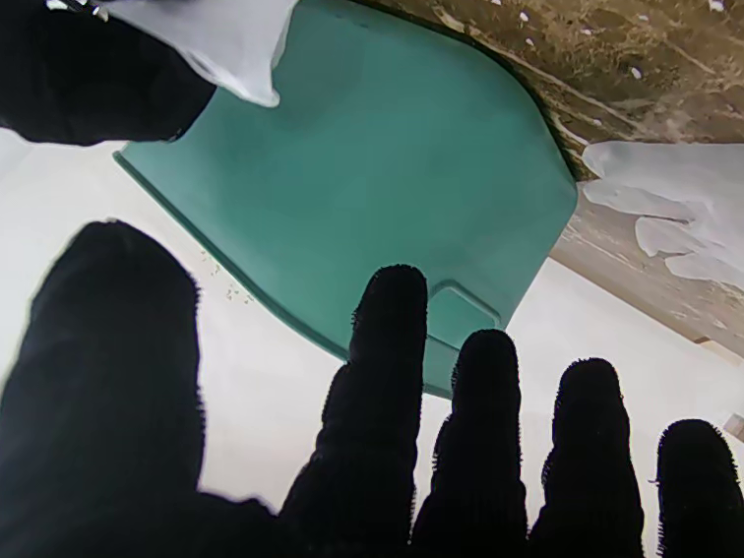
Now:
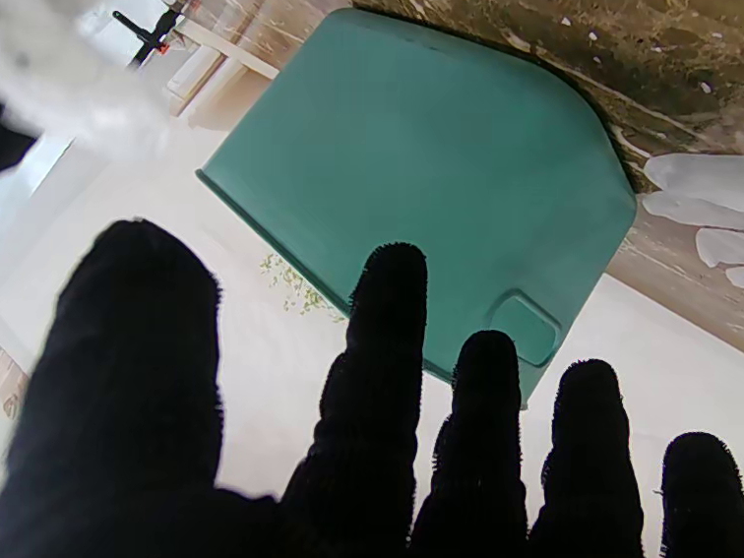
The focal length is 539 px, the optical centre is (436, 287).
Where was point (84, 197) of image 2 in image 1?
[14, 179]
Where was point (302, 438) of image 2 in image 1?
[250, 430]
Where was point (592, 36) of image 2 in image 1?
[523, 17]
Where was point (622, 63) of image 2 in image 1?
[554, 46]
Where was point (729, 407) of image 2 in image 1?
[674, 393]
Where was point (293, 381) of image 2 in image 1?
[241, 372]
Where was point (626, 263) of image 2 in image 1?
[573, 251]
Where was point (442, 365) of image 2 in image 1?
hidden
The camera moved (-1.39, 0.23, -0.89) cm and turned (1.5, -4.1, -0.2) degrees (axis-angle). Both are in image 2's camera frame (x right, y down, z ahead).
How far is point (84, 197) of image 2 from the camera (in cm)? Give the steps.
Same point in image 1: (14, 179)
Lens distortion: small
Corrected for the turn = (14, 179) rotated by (-1.5, 4.1, 0.2) degrees = (75, 197)
Shift in x = 75 - 84 = -9 px, too small to triangulate
Estimated depth ≈ 101.4 cm
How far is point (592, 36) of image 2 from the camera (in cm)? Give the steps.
Same point in image 1: (523, 17)
Lens distortion: small
Corrected for the turn = (523, 17) rotated by (-1.5, 4.1, 0.2) degrees = (563, 31)
Shift in x = 563 - 592 = -29 px
Pixels from centre = 563 - 436 = 127 px
Depth = (focal length × move right - pixels from centre × move ahead) / shift = (539 × (-1.39) - 127 × (-0.89)) / (-29) = (-749.21 - (-113.03)) / (-29) = -636.18 / (-29) = 21.9 cm
